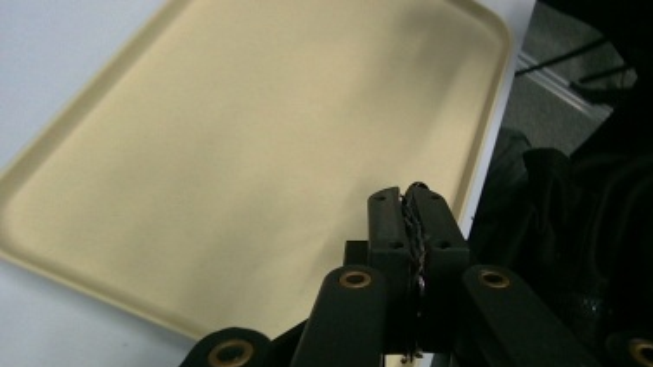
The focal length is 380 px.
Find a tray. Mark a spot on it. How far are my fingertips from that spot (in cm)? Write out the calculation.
Where the fingertips would meet: at (399, 233), depth ≈ 11.4 cm
Tray: at (269, 108), depth ≈ 28.3 cm
Ahead = object depth - fingertip depth = 28.3 - 11.4 = 16.9 cm
Right of the fingertips ≈ -8.3 cm
Down from the fingertips ≈ -8.3 cm
Distance = sqrt(ahead^2 + right^2 + down^2) = sqrt(16.9^2 + (-8.3)^2 + (-8.3)^2) = 20.6 cm
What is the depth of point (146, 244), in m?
0.227
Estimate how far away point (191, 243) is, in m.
0.235
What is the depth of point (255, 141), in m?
0.271
